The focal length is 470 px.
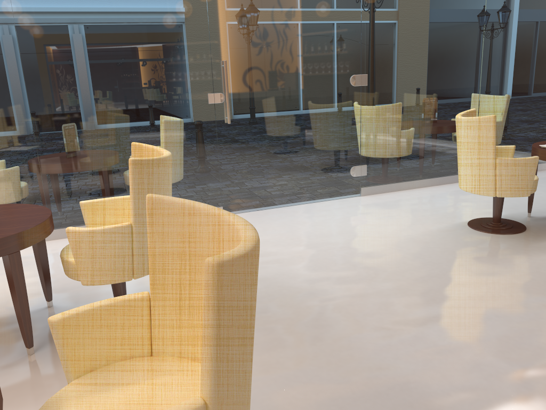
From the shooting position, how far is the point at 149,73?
4.38 metres

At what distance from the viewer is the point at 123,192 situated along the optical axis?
455 cm

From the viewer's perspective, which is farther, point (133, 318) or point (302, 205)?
point (302, 205)

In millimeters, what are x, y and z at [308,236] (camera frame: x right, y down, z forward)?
(319, 281, 4189)

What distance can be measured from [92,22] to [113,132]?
0.96 m

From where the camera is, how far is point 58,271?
12.0ft

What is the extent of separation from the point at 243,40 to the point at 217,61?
1.10 ft

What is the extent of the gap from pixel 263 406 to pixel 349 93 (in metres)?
3.81

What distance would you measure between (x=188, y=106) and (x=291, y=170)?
50.4 inches

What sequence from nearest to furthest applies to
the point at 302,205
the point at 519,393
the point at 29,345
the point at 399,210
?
the point at 519,393 → the point at 29,345 → the point at 399,210 → the point at 302,205

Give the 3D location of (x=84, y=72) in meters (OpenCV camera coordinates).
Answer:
(-1.67, -1.17, 4.19)

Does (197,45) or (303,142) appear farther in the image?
(303,142)

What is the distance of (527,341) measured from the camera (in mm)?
2448

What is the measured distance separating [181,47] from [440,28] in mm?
2932

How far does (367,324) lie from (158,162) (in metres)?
1.47

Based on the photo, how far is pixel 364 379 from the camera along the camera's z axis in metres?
2.21

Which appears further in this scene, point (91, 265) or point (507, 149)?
point (507, 149)

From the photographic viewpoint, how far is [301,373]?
227 cm

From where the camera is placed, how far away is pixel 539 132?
6.19 m

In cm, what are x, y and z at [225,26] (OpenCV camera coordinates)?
(-46, -170, 451)

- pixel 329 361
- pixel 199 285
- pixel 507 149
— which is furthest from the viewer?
pixel 507 149

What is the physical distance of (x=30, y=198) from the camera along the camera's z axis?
4276 mm

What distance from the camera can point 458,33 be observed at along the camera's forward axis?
5423 mm
